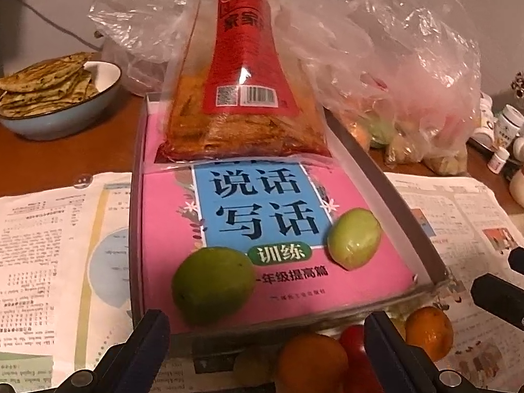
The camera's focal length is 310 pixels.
### Would the robot find the paler green fruit near 354,237 too wide for its fingers, which open to 7 cm? Reply YES or NO.
NO

### Please say which way the paler green fruit near 354,237 must be moved horizontally for it to be centred in this photo.
left

### Is the red snack bag near 246,87 at a smaller or larger distance from the camera than the darker green fruit near 213,285? Say closer or farther.
farther

### For a robot that picked up the paler green fruit near 354,237, which way would it carry it to reach the red snack bag near 246,87, left or right in the frame?
left

### Where the pink book near 276,234 currently is, that's where the paler green fruit near 354,237 should go; what's the move in the camera's left/right, up/down and forward/back directions? In centimetres, please. A rough figure will do.
left by 6 cm, then up by 0 cm, then forward by 3 cm

### Keeping the darker green fruit near 213,285 where it is, which way must the paler green fruit near 354,237 be moved to reach it, right or left?
left

